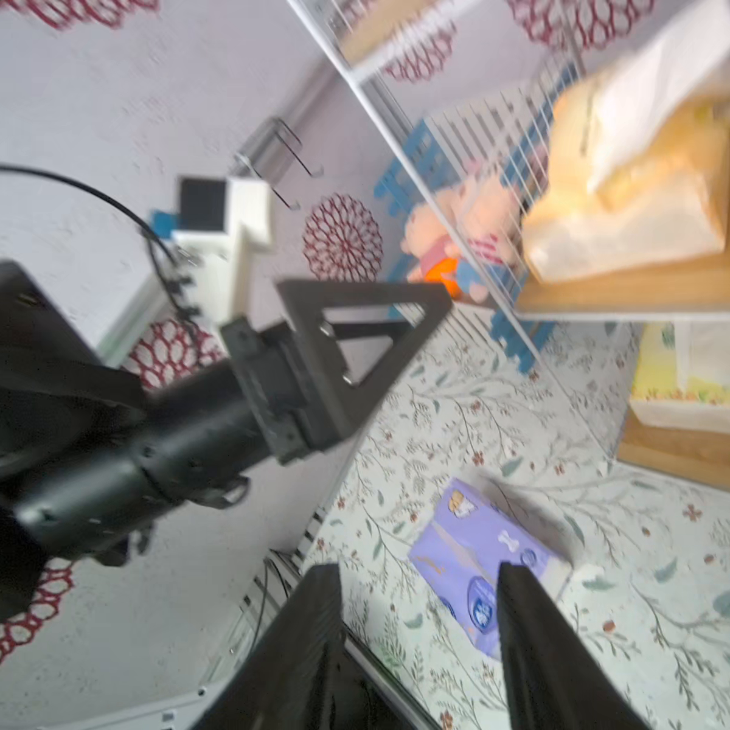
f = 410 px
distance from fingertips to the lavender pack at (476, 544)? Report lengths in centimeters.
About 34.1 centimeters straight-line.
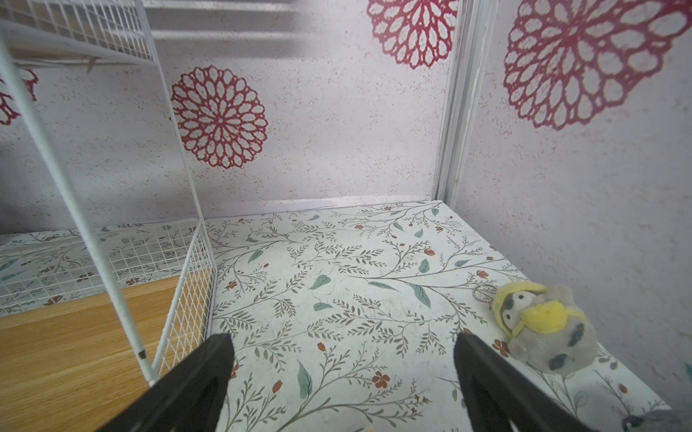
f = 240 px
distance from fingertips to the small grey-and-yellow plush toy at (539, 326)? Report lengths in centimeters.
About 20.7 centimeters straight-line.
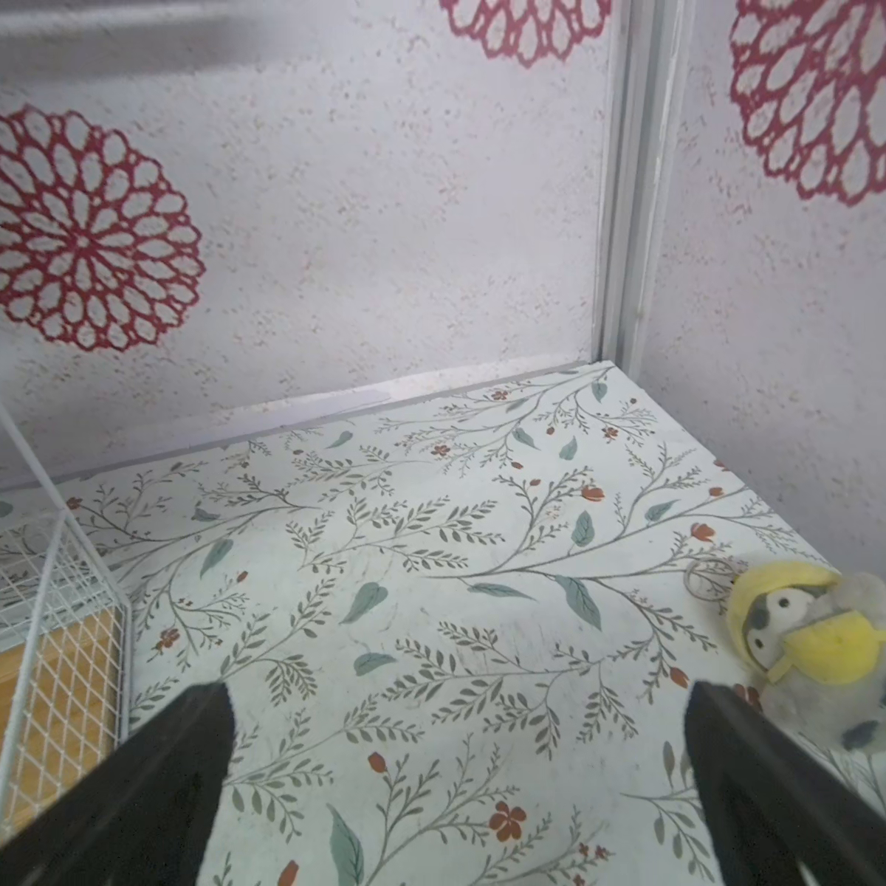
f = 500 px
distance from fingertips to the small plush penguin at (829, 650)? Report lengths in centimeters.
About 18.9 centimeters straight-line.
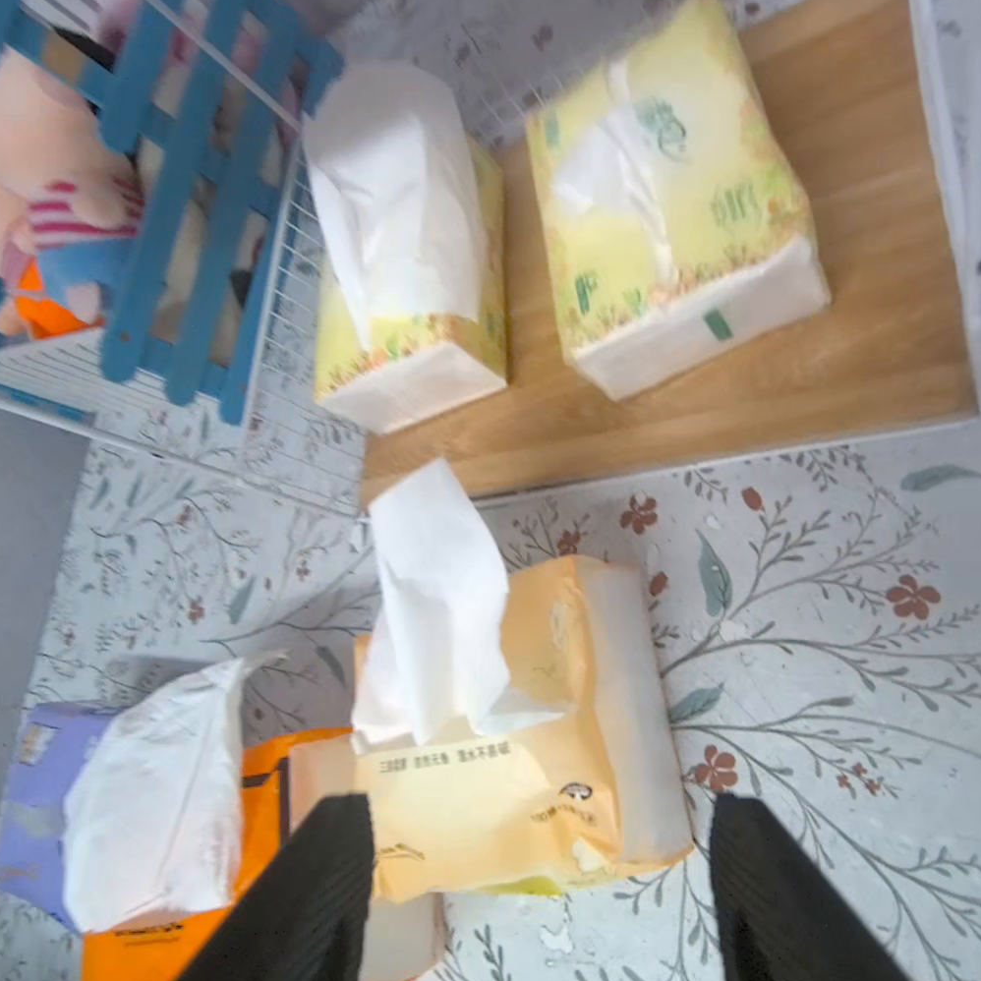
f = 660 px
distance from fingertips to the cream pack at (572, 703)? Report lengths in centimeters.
About 12.1 centimeters straight-line.
